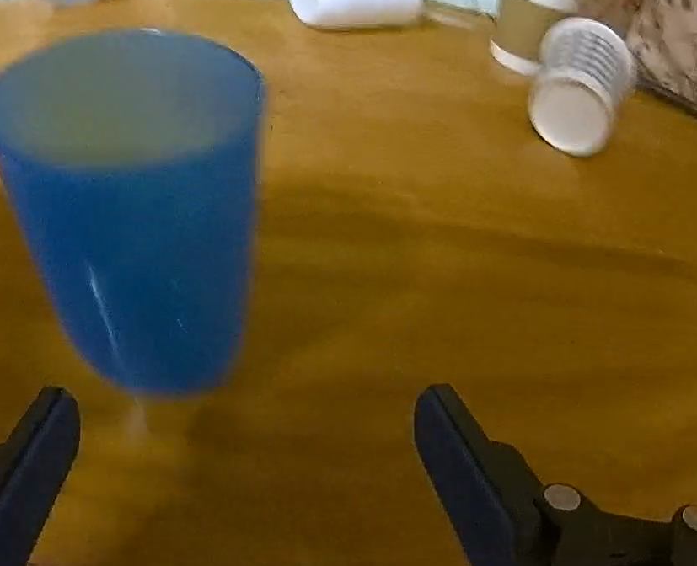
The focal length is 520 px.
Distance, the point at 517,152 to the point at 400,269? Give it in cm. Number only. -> 13.4
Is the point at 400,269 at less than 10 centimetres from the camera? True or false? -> false
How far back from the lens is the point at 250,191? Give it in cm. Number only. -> 11.5
